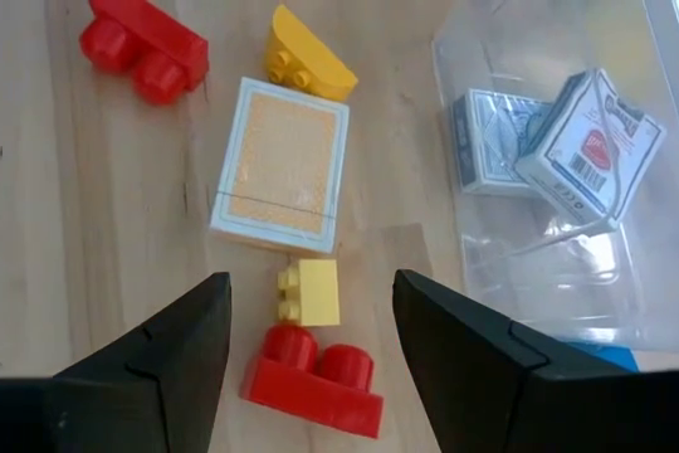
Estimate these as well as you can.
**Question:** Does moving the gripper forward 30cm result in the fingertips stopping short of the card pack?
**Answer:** nope

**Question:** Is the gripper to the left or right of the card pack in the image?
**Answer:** right

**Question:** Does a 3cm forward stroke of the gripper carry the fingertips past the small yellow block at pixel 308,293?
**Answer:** nope

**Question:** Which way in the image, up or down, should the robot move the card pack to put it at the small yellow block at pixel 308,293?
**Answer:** down

